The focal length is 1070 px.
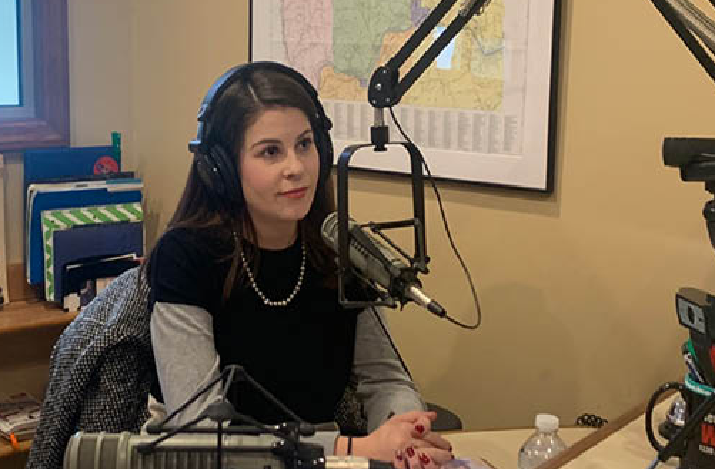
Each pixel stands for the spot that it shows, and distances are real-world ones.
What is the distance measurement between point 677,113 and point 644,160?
0.11 metres

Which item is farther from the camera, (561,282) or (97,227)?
(97,227)

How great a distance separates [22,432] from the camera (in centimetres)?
258

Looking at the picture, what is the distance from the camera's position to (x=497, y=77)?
2209mm

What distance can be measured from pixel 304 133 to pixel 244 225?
0.19 meters

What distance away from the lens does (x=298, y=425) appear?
35.1 inches

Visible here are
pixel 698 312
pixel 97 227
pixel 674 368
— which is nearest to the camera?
pixel 698 312

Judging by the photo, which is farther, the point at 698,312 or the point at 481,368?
the point at 481,368

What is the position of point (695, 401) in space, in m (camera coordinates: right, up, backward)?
(0.43, -0.21, -1.40)

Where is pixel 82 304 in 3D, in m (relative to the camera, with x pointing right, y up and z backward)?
(-0.71, -0.18, -2.75)

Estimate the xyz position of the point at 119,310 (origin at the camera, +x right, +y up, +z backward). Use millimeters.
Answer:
(-404, -128, -1801)

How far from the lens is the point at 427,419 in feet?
5.13

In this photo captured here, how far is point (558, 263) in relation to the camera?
2193mm

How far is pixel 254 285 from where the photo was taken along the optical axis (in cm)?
177

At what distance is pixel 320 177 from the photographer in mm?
1801

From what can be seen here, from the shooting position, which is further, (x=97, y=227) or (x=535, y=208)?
(x=97, y=227)

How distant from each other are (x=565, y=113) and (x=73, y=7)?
4.75 feet

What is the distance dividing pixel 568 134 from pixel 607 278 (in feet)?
0.96

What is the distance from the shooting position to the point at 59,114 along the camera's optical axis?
2.86 m

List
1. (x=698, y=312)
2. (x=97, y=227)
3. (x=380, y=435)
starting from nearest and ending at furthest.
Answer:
(x=698, y=312) → (x=380, y=435) → (x=97, y=227)

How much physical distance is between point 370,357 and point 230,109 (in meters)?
0.50

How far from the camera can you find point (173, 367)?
5.41ft

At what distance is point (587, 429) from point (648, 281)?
1.27 ft
